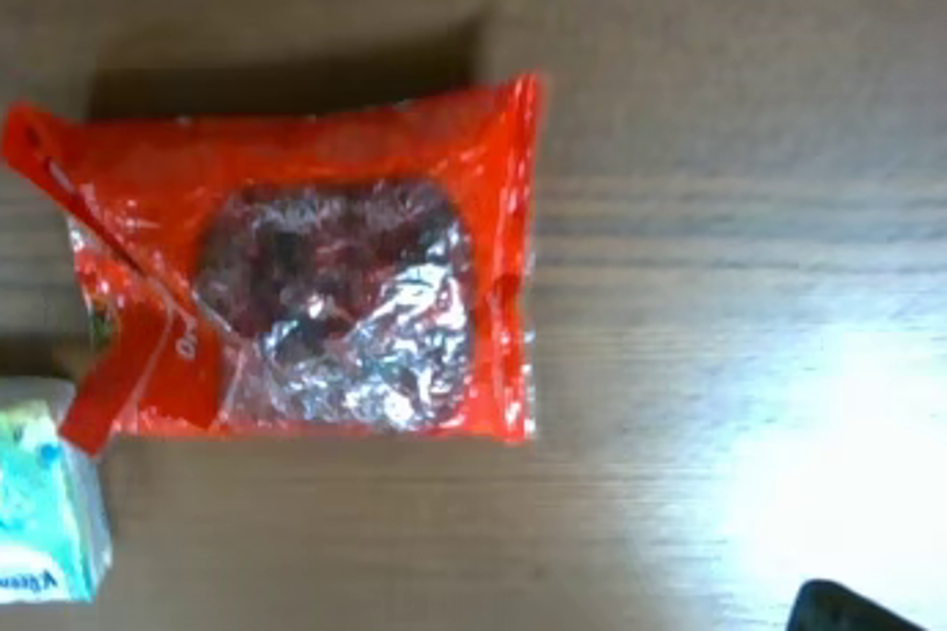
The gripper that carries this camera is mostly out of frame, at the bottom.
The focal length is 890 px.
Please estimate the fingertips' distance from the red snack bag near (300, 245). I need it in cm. 14.7
